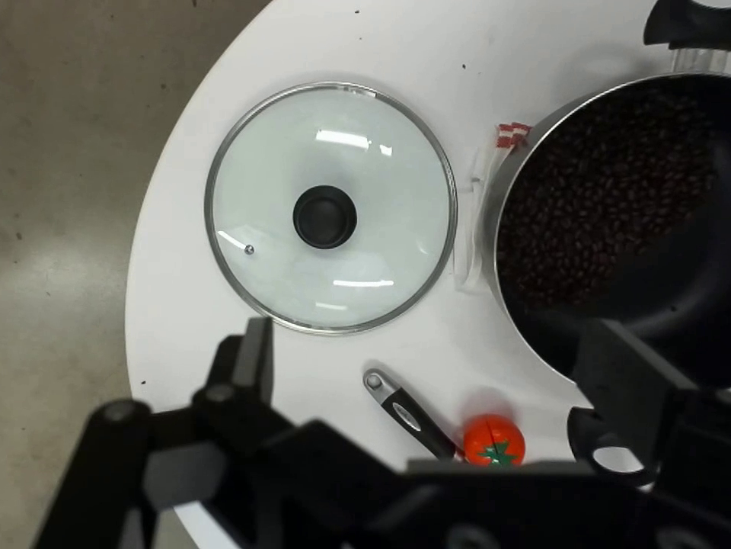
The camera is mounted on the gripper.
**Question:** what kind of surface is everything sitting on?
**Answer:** it's all on a white table with a curved edge.

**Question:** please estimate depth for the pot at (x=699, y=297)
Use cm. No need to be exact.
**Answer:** It's 52 cm away.

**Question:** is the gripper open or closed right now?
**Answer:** the gripper is open, with its fingers spread wide apart.

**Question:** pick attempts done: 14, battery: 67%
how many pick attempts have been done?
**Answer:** 14 pick attempts

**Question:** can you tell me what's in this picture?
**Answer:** a black gripper is over a white table with a glass lid, a dark pot with beans in it, a black-handled utensil and a red tomato-like thing with a green star-shaped top.

